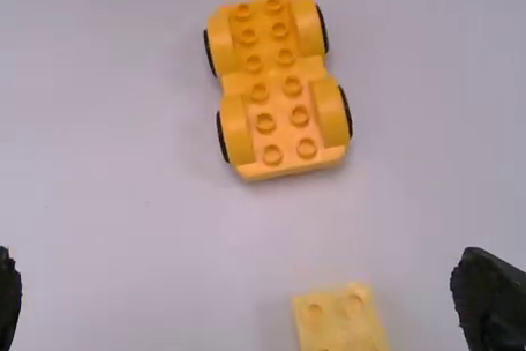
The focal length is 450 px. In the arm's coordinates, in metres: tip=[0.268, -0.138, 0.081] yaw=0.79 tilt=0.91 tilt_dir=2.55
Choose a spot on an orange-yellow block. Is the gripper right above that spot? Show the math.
Orange-yellow block: at (284, 120)
Going straight down, the gripper lands at: (293, 295)
Error right in the image ≈ 0.002 m
Error up in the image ≈ 0.076 m
Image right, in the arm's axes = (cos(yaw), sin(yaw)) = (cos(0.79), sin(0.79)) = (0.704, 0.710)
Image up, in the arm's axes = (-sin(yaw), cos(yaw)) = (-0.710, 0.704)
Move = error right · image right + error up · image up = 0.002 · (0.704, 0.710) + 0.076 · (-0.710, 0.704) = (-0.053, 0.055) m
Goal = tip + move = (0.268, -0.138) + (-0.053, 0.055) = (0.215, -0.083) m
Distance to move = √((-0.053)² + 0.055²) = 0.076 m
Lined up (within 0.02 m)? 0.076 ≥ 0.02, so no
